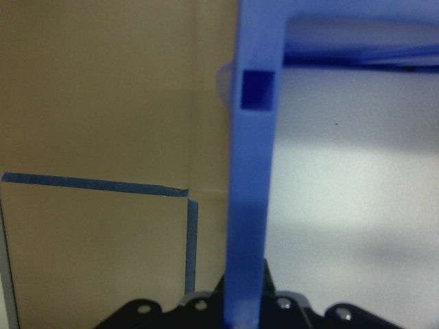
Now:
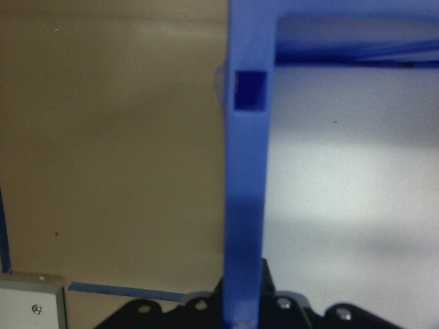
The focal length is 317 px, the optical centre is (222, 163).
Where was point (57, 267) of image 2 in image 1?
out of view
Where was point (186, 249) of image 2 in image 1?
[119, 132]
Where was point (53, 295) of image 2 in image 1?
out of view
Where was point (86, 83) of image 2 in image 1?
out of view
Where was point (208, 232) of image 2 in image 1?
[140, 112]
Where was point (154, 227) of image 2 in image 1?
[84, 108]
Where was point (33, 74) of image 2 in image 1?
out of view
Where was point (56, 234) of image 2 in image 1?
out of view
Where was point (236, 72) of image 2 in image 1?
moved
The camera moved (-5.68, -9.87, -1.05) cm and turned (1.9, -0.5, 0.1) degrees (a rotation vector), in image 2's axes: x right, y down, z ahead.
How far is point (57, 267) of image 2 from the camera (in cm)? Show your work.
Match in image 1: out of view, so can't triangulate
Estimated depth ≈ 31.0 cm
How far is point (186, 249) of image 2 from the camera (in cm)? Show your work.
Match in image 1: (119, 132)
Lens distortion: small
With the camera's turn undone = (119, 132) rotated by (-1.9, 0.5, -0.1) degrees = (122, 143)
Shift in y = 143 − 249 = -106 px
Pixels from centre = 143 − 163 = -20 px
Depth = (focal length × move down − pixels from centre × move ahead) / shift = (317 × (-9.87) − (-20) × (-1.05)) / (-106) = (-3128.79 − 21) / (-106) = -3149.79 / (-106) = 29.7 cm
